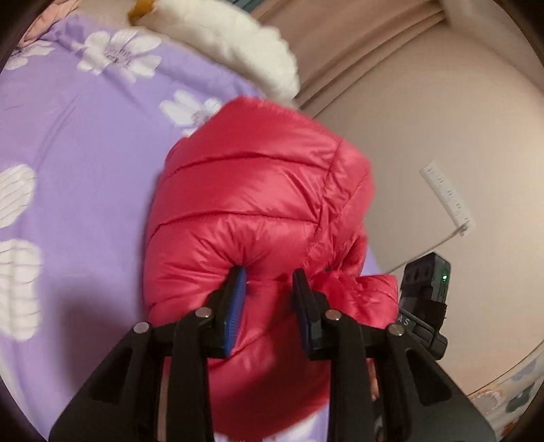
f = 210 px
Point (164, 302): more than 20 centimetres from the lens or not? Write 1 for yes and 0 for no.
0
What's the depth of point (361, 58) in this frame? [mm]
1020
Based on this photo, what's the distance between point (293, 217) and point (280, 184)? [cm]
2.0
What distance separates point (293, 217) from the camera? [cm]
12.1
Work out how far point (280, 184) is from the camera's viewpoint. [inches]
4.8
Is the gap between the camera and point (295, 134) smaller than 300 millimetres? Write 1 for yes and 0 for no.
1
